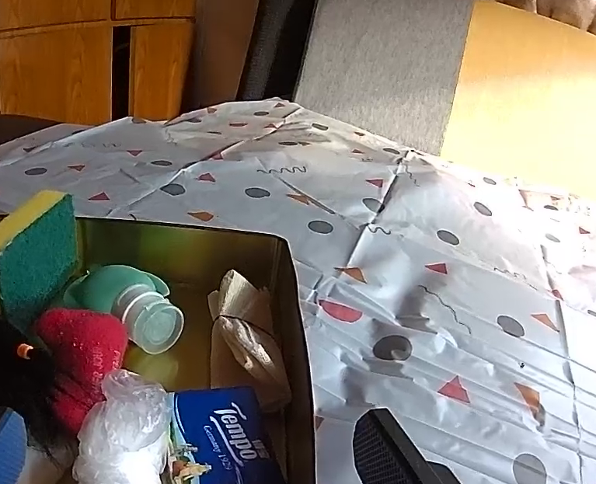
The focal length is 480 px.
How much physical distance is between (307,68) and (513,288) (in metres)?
0.810

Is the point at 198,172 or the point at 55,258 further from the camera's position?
the point at 198,172

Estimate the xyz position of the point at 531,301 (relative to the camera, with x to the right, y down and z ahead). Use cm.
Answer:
(25.8, 5.7, 47.7)

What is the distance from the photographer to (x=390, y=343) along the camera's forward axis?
14.43 inches

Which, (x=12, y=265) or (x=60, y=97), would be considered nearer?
(x=12, y=265)

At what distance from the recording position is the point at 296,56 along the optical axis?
119.0 centimetres

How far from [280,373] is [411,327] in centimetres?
15.6

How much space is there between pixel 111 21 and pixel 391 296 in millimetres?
1128

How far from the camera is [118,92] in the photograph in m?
1.257

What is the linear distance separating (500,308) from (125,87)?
3.829ft

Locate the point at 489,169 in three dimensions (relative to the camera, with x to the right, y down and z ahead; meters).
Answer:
(0.425, -0.160, 0.981)

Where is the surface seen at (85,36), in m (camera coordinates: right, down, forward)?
(-0.525, -0.553, 1.081)

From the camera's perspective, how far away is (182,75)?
148.7 cm

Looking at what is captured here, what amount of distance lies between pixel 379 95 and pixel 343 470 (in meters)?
0.944

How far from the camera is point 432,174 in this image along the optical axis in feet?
2.296

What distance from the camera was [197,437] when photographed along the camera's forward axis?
0.216 meters

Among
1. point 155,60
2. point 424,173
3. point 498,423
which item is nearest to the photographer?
point 498,423

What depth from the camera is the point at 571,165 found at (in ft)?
2.963

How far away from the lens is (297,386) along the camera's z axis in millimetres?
255

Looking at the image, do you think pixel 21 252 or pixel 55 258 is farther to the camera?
pixel 55 258

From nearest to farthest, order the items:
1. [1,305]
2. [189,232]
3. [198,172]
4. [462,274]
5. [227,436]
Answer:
[227,436], [1,305], [189,232], [462,274], [198,172]

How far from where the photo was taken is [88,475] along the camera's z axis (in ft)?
0.561

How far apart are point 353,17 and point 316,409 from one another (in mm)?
1009
